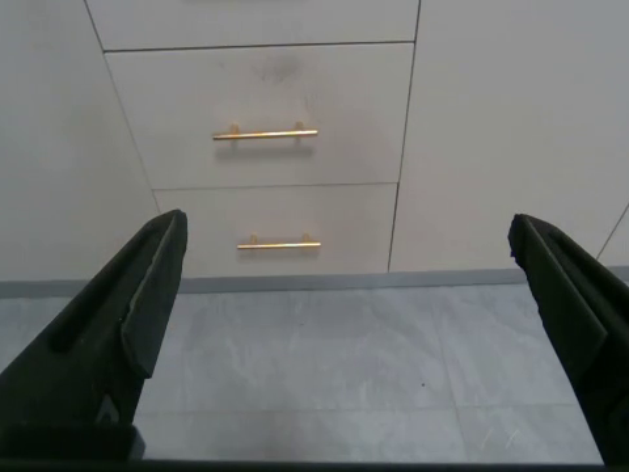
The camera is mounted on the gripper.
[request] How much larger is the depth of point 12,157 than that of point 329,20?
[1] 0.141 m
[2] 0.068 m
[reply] [1]
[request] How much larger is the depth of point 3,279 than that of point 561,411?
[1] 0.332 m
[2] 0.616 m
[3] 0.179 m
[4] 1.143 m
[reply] [3]
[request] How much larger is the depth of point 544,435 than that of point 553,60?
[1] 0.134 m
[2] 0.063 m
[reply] [1]
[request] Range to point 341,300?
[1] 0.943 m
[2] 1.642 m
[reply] [1]
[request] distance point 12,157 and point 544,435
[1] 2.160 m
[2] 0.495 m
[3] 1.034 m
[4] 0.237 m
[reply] [3]
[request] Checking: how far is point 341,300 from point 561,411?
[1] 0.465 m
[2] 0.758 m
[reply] [1]
